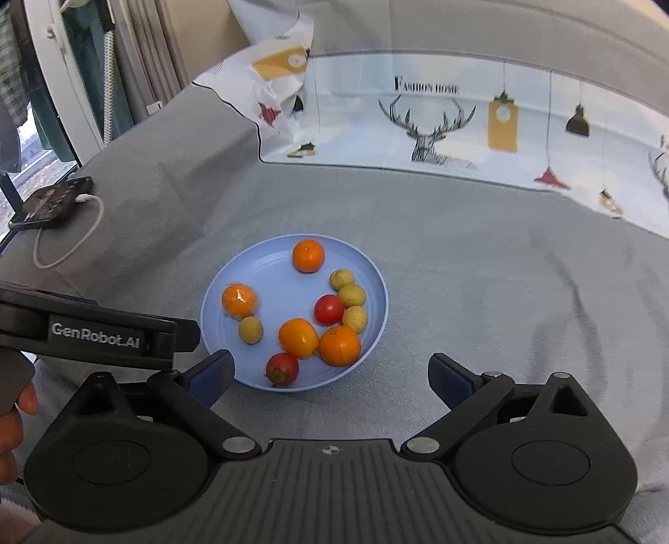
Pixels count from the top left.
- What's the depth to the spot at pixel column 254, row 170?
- 52 centimetres, roughly.
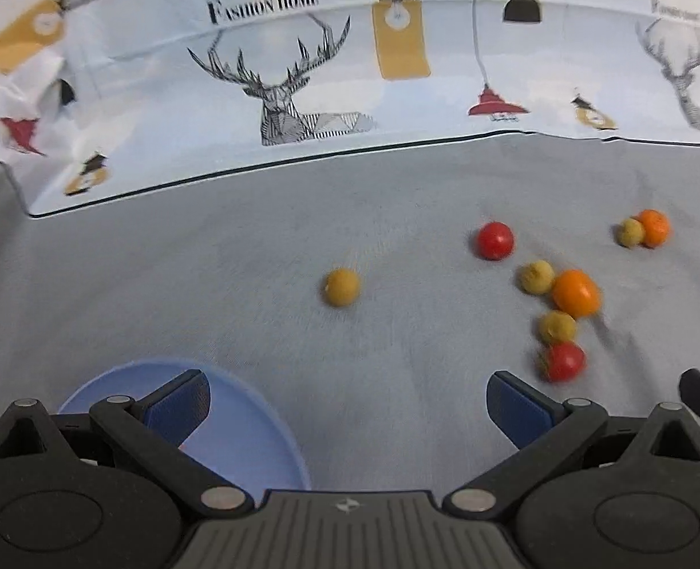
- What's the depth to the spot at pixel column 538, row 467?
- 7 centimetres, roughly.
